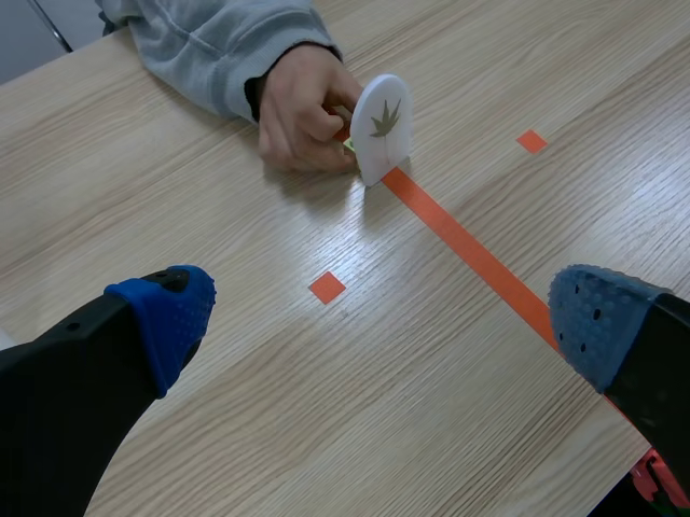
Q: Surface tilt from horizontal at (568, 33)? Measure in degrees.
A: 0
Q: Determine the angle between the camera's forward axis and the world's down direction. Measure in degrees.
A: 27
